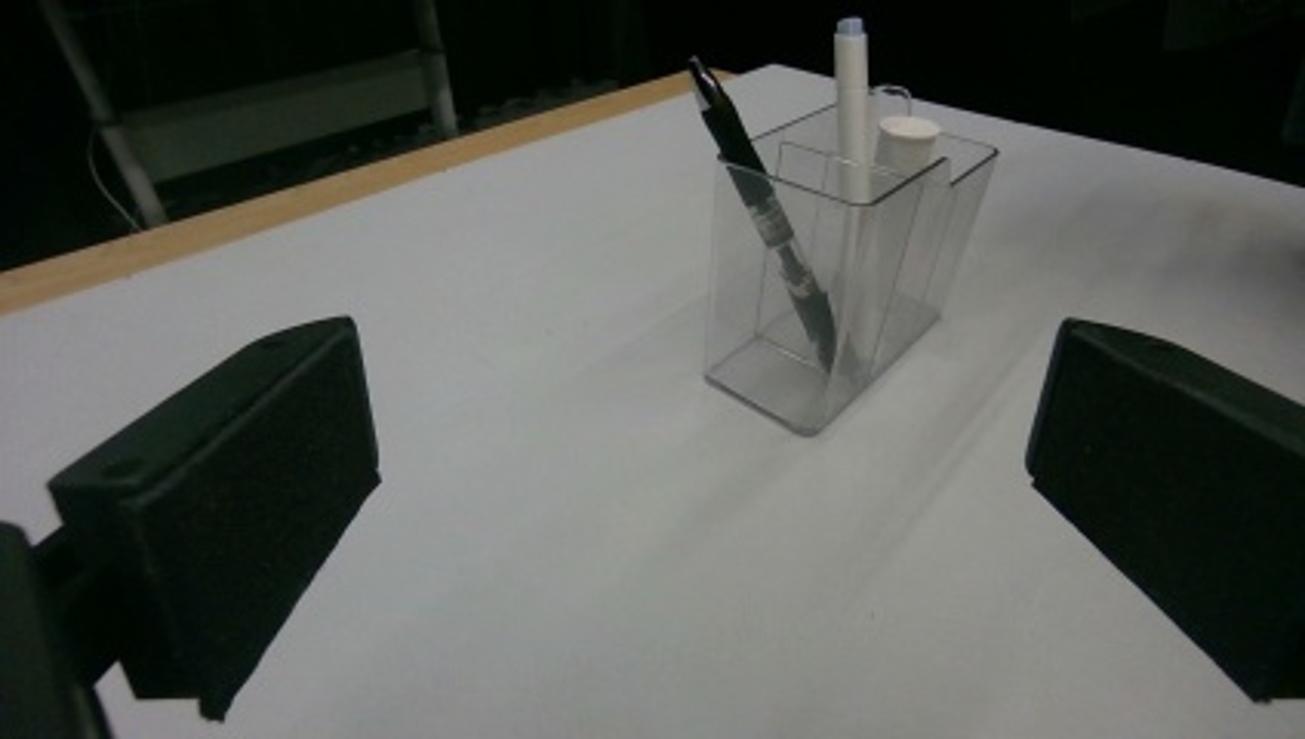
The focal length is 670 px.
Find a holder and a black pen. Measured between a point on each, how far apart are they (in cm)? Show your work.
Holder: at (875, 244), depth ≈ 22.9 cm
Black pen: at (727, 130), depth ≈ 23.1 cm
Difference across the image ≈ 6.4 cm
Depth difference = 23.1 - 22.9 = 0.2 cm
Straight-line distance = √(difference across the image² + depth difference²) = √(6.4² + 0.2²) = 6.4 cm
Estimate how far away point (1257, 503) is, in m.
0.064
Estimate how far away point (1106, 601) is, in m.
0.216
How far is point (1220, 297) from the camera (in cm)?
35.8
